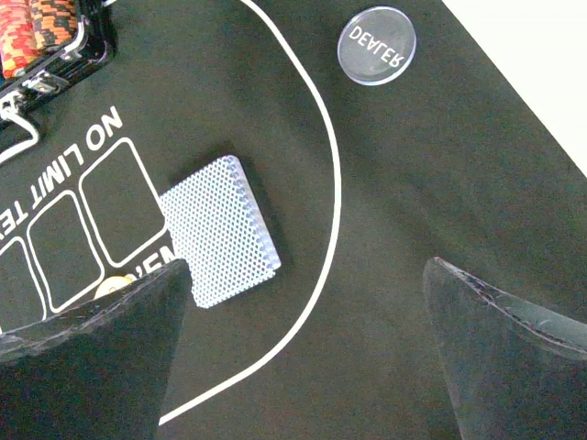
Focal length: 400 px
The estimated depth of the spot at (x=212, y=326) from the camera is 29.2 centimetres.
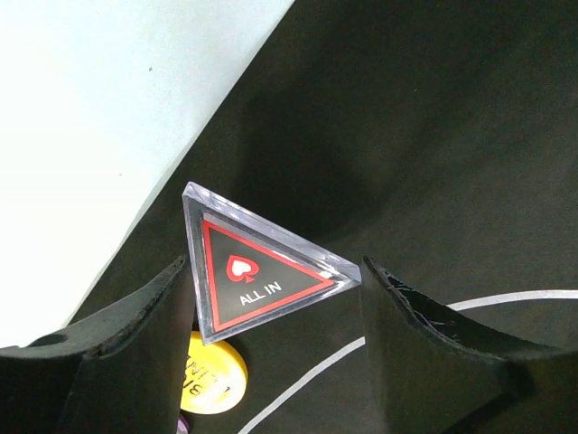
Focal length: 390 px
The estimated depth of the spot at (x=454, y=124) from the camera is 13.8 centimetres.
